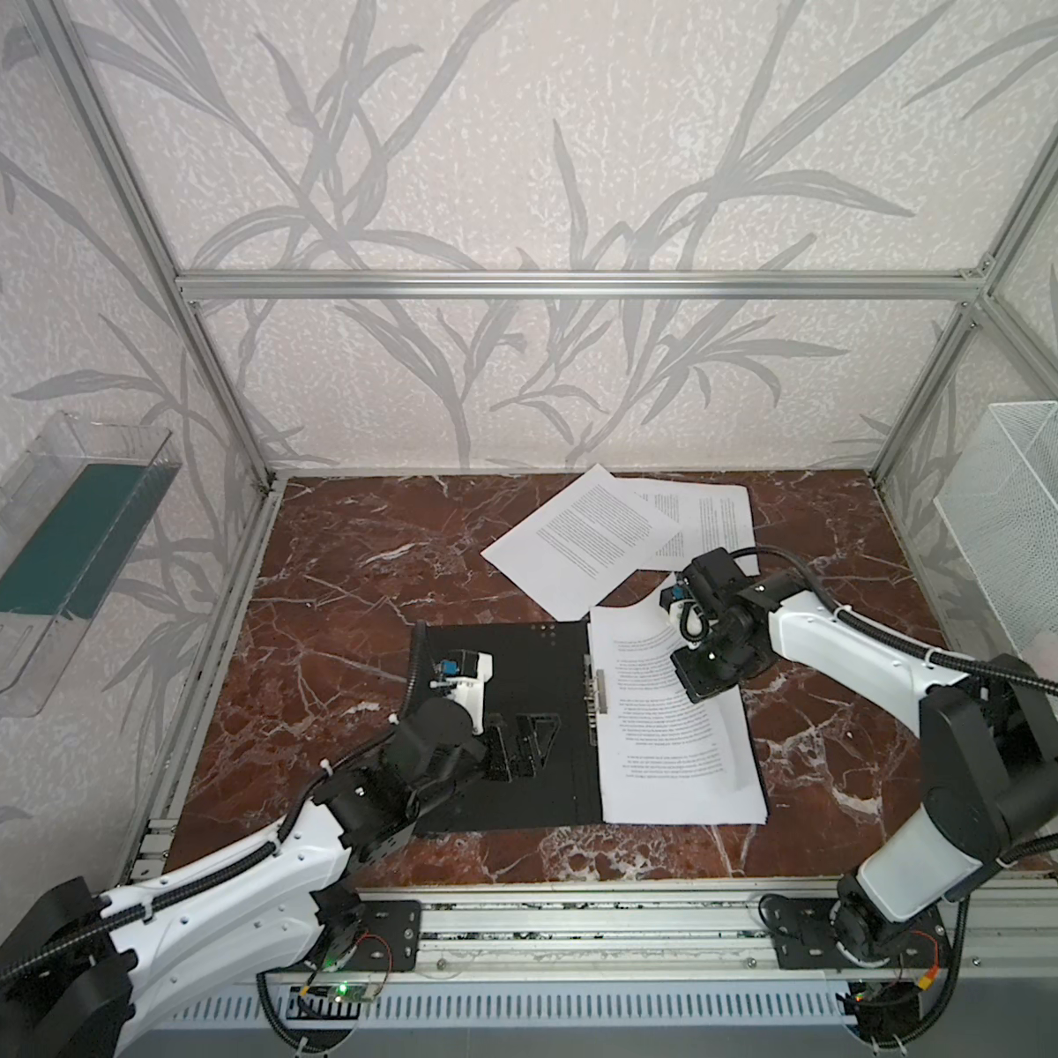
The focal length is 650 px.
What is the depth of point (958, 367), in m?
1.060
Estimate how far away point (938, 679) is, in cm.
49.9
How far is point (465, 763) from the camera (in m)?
0.697
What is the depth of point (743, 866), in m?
0.808
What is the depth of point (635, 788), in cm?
85.1
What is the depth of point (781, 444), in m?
1.250
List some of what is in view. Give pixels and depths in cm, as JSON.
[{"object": "printed sheet under pile", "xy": [580, 548], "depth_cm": 112.4}]
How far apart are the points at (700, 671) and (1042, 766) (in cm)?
37.5
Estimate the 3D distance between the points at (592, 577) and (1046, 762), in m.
0.680
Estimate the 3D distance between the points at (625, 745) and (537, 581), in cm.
30.4
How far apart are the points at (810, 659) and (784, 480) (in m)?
0.695
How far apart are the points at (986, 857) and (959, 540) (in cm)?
53.7
